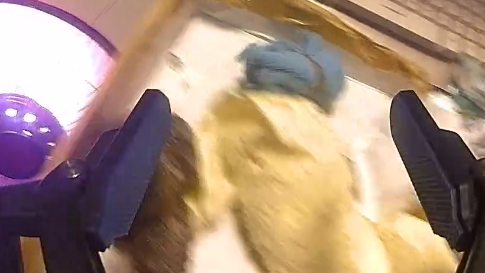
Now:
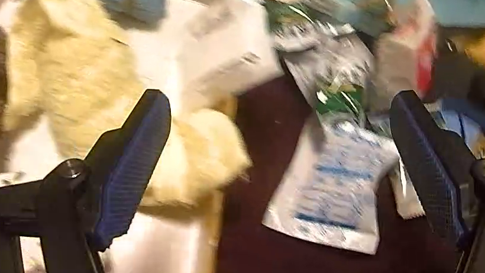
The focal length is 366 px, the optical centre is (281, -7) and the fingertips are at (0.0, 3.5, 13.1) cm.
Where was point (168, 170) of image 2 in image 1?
out of view
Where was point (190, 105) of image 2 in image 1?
[387, 208]
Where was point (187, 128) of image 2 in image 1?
[389, 233]
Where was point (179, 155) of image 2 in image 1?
[381, 261]
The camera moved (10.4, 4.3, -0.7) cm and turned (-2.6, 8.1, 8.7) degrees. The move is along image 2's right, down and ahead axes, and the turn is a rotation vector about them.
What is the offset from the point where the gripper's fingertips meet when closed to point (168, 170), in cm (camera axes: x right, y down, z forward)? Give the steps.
Match in image 1: out of view, so can't triangulate
Depth by eye ≈ 15.9 cm
Right of the camera ≈ -5.5 cm
Down from the camera ≈ 8.7 cm
From the fingertips = (right, down, depth) − fingertips = (-5.5, 8.7, 15.9) − (0.0, 3.5, 13.1) = (-5.5, 5.2, 2.8) cm
Between the fingers? no
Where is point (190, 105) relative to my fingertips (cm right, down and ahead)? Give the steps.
Match in image 1: (387, 208)
Lens distortion: too large to triangulate
Depth by eye ≈ 19.5 cm
Right of the camera ≈ -5.1 cm
Down from the camera ≈ 6.3 cm
From the fingertips = (right, down, depth) − fingertips = (-5.1, 6.3, 19.5) − (0.0, 3.5, 13.1) = (-5.1, 2.8, 6.4) cm
Between the fingers? no
